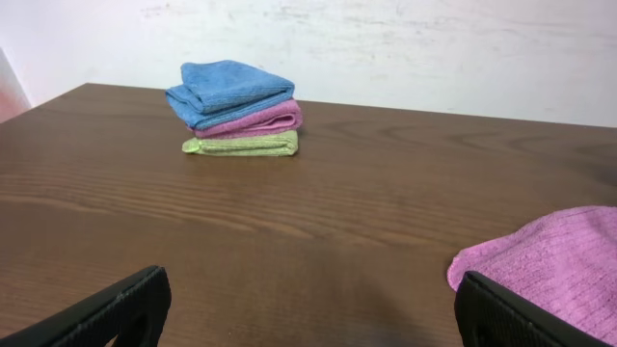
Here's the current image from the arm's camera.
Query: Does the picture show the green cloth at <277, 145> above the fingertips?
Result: Yep.
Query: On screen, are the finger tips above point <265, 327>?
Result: Yep.
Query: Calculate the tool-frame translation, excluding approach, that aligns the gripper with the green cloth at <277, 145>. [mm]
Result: Left by 47 millimeters, down by 82 millimeters.
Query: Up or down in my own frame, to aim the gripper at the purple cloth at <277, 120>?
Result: Down.
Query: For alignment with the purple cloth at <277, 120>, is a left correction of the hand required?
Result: Yep.
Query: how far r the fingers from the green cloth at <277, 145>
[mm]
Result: 347 millimeters.
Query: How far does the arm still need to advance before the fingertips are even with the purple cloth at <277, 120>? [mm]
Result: 368 millimeters.
